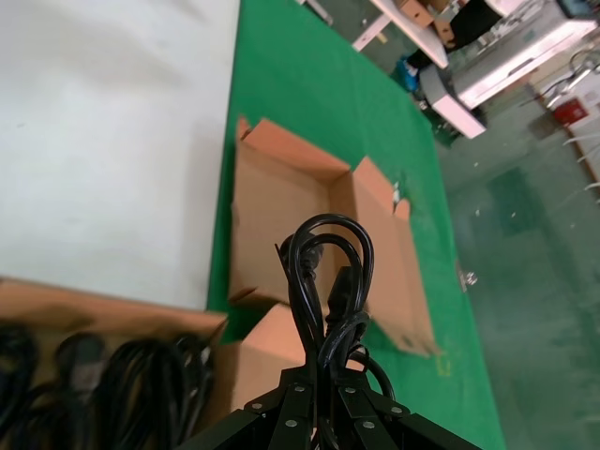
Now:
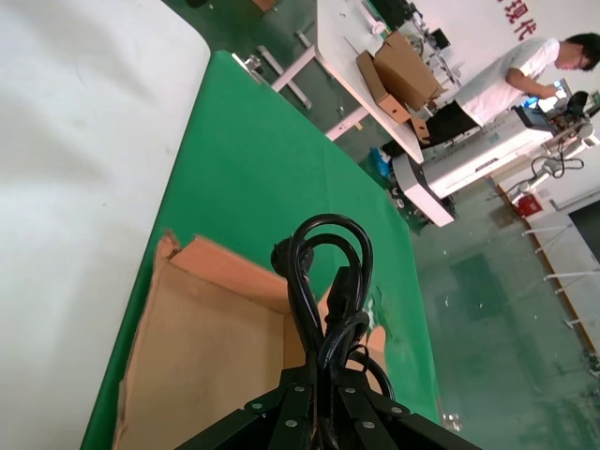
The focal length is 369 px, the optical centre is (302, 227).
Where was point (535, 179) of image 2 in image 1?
[574, 77]
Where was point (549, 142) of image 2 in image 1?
[593, 34]
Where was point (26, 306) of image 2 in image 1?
[162, 165]
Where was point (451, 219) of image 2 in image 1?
[483, 130]
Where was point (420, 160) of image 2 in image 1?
[444, 65]
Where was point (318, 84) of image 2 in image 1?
out of view
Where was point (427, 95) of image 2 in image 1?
out of view
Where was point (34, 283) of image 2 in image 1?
[163, 152]
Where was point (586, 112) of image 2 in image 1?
out of view
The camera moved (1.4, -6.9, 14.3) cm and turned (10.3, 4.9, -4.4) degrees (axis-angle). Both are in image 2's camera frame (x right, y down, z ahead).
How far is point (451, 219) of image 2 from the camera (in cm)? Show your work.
Match in image 1: (483, 130)
Lens distortion: small
Without the rotation = (483, 130) rotated by (-10.3, -4.9, 4.4) degrees = (445, 213)
Shift in x = 445 - 451 = -6 px, too small to triangulate
Estimated depth ~ 310.3 cm
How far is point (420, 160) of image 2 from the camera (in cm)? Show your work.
Match in image 1: (444, 65)
Lens distortion: small
Without the rotation = (444, 65) rotated by (-10.3, -4.9, 4.4) degrees = (411, 151)
Shift in x = 411 - 420 = -9 px, too small to triangulate
Estimated depth ~ 137.3 cm
